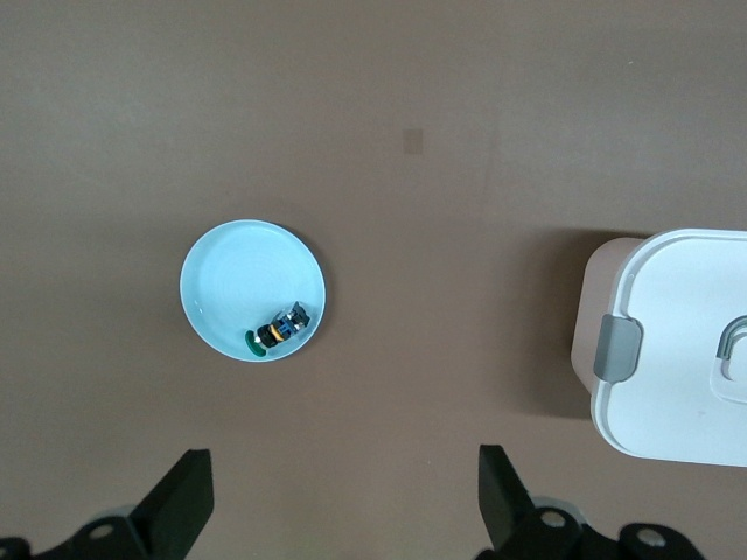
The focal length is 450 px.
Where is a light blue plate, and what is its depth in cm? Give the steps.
Location: (248, 268)
Opposite edges: (180, 291), (325, 291)
Apparent size = 325 - 180 = 145 px
Real size: about 18.5 cm
Depth = focal length * real size / apparent size = 450 * 18.5 / 145 = 57.4 cm
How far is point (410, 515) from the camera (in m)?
0.652
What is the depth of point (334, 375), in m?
0.609
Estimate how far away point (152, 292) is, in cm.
59.3
